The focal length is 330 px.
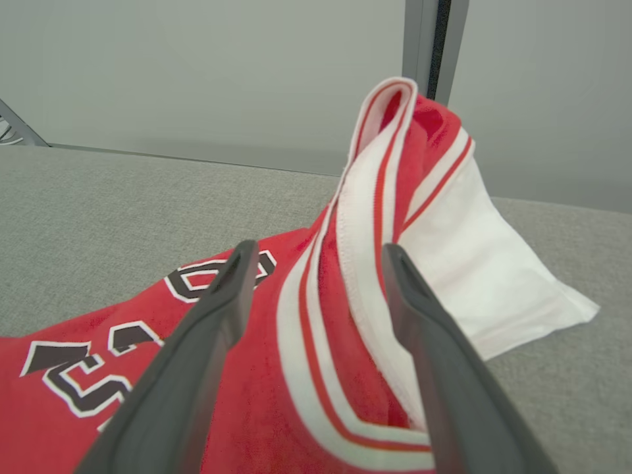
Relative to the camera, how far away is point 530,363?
0.164m

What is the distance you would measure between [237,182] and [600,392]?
0.275 m

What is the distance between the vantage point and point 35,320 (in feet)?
0.685

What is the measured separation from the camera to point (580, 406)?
15.1 centimetres

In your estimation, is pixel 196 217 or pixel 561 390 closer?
pixel 561 390

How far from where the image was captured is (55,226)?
0.262 m

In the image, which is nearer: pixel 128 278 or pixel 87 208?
pixel 128 278

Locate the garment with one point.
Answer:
(2, 376)

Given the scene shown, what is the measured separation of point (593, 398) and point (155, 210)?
0.307m

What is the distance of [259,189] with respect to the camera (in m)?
0.272

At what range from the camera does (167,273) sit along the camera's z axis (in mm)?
221

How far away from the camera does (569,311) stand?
0.567ft

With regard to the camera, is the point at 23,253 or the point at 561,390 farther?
the point at 23,253

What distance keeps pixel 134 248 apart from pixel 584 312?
0.294 m

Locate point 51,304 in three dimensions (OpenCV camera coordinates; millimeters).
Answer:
(-177, 45, 215)

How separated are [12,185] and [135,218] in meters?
0.160

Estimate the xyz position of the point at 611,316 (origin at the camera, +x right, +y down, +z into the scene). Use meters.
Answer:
(0.168, 0.045, 0.176)

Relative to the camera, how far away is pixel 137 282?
21.9cm
